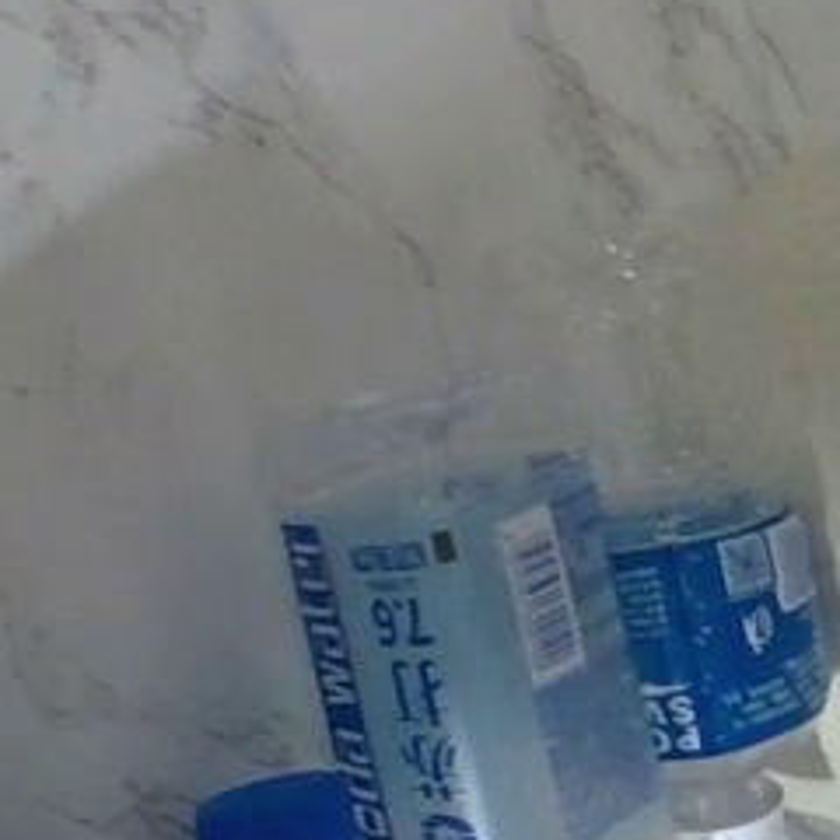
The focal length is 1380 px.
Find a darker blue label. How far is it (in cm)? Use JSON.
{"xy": [719, 586], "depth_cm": 29.4}
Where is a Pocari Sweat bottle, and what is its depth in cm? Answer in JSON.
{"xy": [446, 530], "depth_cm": 25.7}
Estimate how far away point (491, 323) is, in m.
0.346
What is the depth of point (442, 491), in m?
0.267
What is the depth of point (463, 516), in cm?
25.8
